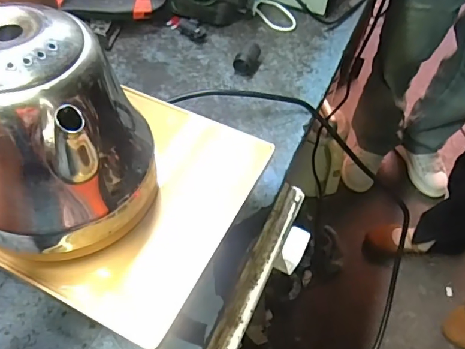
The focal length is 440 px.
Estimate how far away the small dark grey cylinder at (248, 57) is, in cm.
53.7
